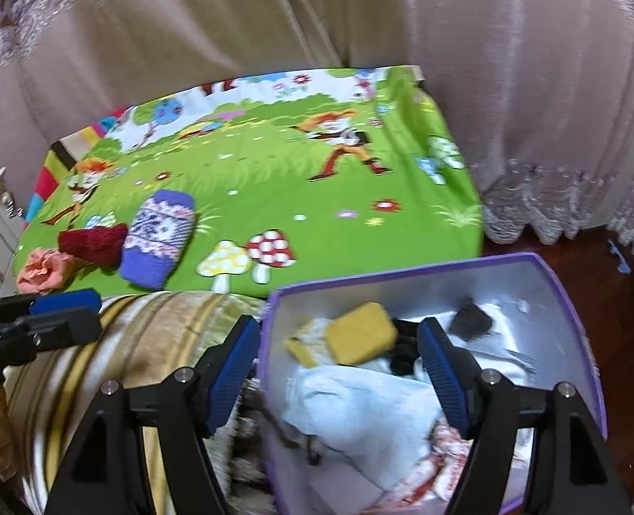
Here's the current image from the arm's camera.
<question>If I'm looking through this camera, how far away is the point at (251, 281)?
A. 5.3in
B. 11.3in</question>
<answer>B. 11.3in</answer>
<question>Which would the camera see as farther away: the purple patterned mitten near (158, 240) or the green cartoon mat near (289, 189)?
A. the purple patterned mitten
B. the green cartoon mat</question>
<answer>B. the green cartoon mat</answer>
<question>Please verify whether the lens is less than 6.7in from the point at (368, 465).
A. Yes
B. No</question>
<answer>B. No</answer>
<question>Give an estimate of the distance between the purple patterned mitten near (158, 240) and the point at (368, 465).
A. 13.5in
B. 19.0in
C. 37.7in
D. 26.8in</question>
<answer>A. 13.5in</answer>
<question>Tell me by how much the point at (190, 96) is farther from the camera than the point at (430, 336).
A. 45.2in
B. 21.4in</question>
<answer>B. 21.4in</answer>
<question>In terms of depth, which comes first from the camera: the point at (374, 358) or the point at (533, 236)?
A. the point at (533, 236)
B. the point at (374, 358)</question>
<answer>B. the point at (374, 358)</answer>
